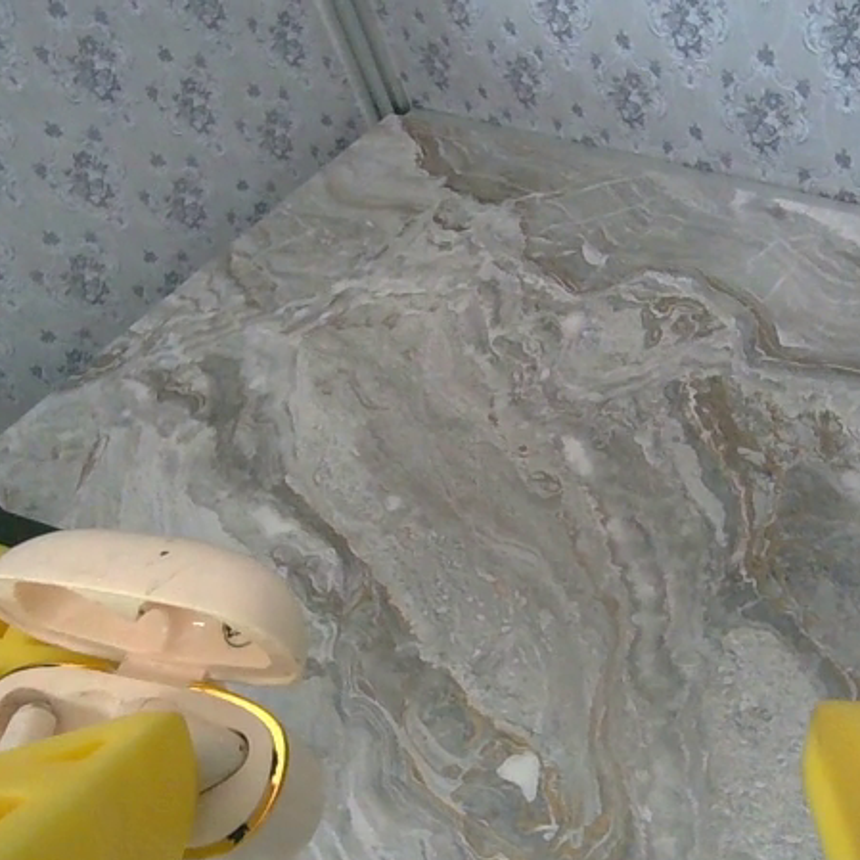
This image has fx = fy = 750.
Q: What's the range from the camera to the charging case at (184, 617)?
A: ~4in
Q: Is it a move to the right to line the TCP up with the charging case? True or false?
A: False
